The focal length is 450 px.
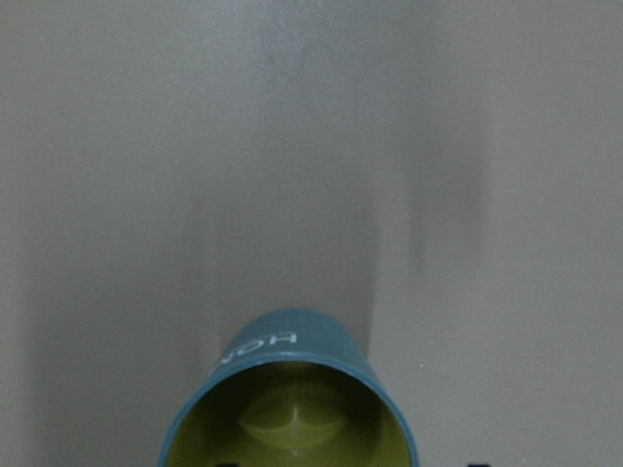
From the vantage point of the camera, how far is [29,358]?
0.235 m

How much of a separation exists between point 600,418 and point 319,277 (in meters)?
0.172

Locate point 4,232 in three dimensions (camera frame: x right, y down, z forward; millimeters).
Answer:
(-160, 0, 233)

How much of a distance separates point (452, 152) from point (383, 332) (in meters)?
0.103

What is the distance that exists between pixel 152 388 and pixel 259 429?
0.198ft

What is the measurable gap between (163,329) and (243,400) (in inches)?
2.23

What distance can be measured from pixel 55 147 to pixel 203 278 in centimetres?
10.2

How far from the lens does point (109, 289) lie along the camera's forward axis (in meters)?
0.235

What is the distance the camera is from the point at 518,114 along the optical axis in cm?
24.1

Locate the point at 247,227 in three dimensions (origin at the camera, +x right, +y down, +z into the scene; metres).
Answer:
(-0.034, -0.003, 0.237)

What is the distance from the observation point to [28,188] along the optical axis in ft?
0.765

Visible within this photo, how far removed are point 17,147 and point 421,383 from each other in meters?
0.246

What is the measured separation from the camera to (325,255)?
9.39 inches

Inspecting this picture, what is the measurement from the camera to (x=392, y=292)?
240 mm

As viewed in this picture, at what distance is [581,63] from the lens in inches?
9.50

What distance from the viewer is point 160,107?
0.235 metres

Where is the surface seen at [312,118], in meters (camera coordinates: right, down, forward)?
(0.000, -0.060, 0.237)

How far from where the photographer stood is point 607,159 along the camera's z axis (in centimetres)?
24.3
